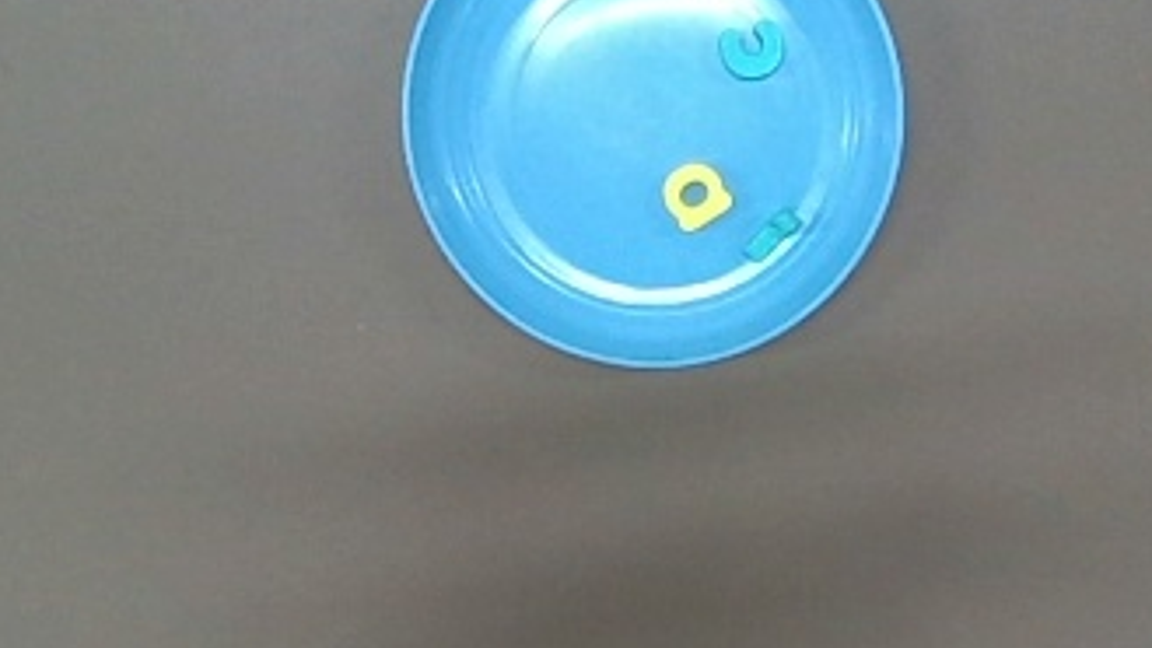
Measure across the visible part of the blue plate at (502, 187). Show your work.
Physical size: about 19.8 cm
Edges: (404, 113), (905, 113)
Size in the image = 905 - 404 = 501 px
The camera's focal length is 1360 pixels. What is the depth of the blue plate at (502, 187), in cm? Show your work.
Depth = focal length * physical size / size in the image = 1360 * 19.8 / 501 = 53.7 cm
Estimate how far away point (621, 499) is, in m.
0.592
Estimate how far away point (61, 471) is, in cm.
58.4
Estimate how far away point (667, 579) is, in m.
0.600
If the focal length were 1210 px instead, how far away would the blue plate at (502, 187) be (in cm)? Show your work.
Depth = focal length * physical size / size in the image = 1210 * 19.8 / 501 = 47.8 cm
